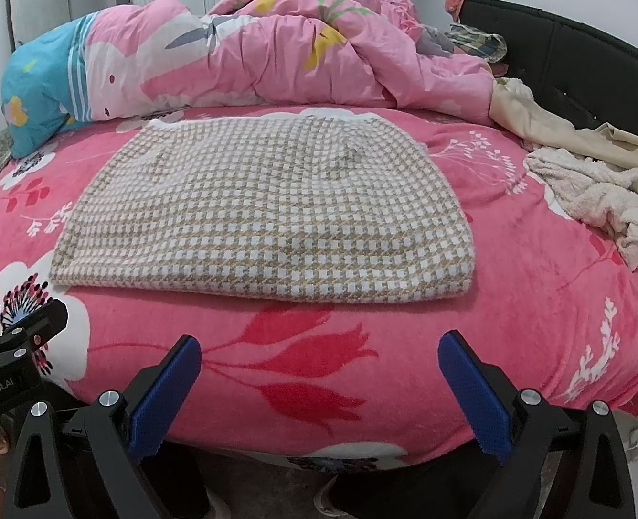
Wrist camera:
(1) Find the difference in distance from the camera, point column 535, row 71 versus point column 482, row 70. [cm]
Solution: 11.1
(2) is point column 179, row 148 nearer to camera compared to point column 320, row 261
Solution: no
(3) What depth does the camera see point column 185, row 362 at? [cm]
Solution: 9.1
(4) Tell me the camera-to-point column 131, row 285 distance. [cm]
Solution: 23.7
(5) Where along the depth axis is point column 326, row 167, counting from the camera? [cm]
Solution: 32.3
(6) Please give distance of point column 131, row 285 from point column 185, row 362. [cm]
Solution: 19.6
